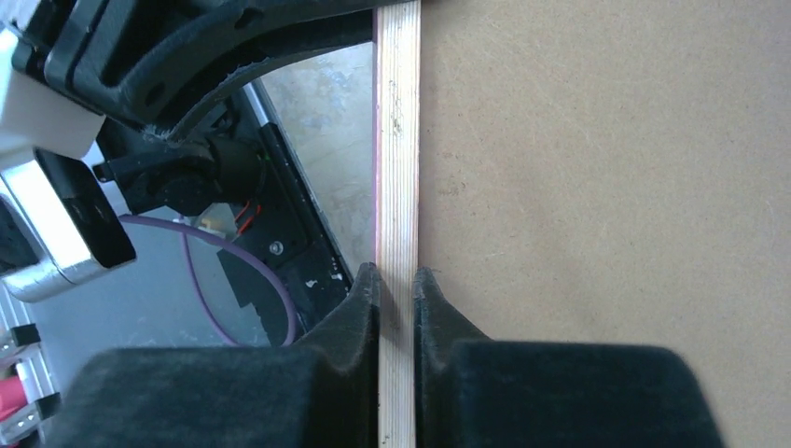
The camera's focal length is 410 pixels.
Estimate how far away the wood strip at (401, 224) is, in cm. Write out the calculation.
True size ~ 1.4 cm
Endpoints: (377, 224), (417, 224)
Apparent size = 417 - 377 = 40 px
Distance from the camera = focal length * true size / apparent size = 410 * 1.4 / 40 = 14.3 cm
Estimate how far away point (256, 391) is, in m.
0.041
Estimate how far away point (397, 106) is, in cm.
14.1
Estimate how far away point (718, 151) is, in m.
0.172
